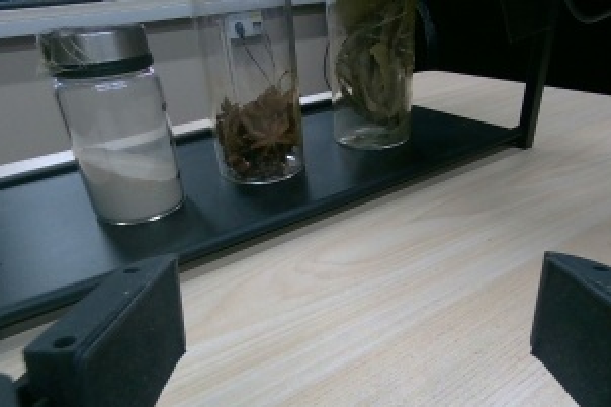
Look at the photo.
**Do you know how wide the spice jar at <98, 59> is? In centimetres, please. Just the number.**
5.4

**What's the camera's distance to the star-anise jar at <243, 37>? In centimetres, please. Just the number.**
26.3

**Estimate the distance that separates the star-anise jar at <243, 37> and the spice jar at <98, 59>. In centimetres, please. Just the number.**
8.4

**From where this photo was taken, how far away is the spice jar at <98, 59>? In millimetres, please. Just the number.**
223

